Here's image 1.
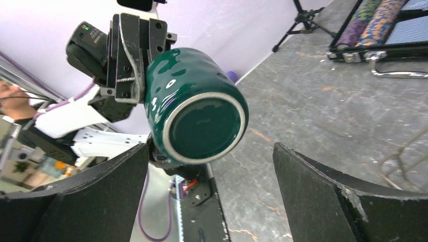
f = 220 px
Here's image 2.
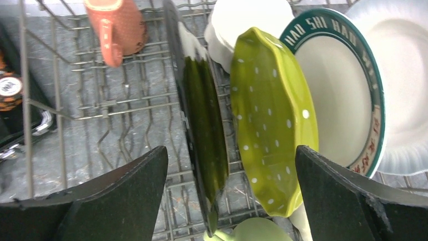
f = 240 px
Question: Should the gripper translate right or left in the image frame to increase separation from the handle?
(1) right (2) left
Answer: 1

